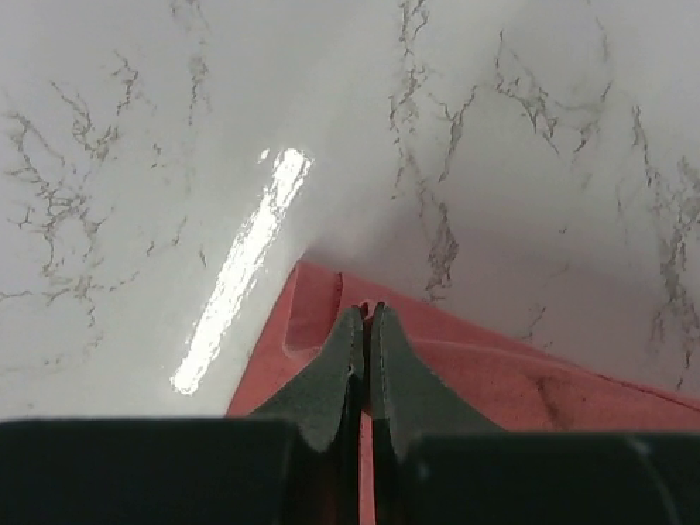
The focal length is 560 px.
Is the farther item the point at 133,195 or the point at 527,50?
the point at 133,195

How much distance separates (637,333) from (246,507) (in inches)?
9.06

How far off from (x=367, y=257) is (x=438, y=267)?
0.029m

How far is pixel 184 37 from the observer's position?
209 mm

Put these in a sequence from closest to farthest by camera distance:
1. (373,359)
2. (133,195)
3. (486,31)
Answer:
(373,359) < (486,31) < (133,195)

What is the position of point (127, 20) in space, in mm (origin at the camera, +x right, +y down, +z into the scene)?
(-83, -91, 208)

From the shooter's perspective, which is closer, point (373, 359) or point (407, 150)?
point (373, 359)

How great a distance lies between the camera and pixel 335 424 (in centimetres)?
7.6

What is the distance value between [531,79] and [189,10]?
0.131 meters

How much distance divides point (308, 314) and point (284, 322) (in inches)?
0.48

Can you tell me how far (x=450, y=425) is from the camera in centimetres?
7.6

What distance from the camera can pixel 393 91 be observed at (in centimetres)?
20.9

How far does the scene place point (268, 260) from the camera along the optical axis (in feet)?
0.742

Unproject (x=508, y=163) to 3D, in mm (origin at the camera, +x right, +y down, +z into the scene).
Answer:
(62, -39, 212)

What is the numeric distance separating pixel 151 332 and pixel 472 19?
17.9 cm

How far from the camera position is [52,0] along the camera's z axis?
208mm

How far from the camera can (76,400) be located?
245 mm

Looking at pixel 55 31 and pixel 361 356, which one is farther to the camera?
pixel 55 31

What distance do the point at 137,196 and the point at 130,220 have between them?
10mm

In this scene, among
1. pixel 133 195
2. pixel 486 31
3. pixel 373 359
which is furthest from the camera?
pixel 133 195

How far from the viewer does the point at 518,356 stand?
8.88 inches

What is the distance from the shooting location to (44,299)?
0.236m

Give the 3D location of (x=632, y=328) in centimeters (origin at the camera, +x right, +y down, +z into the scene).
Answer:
(11.7, 2.7, 22.3)
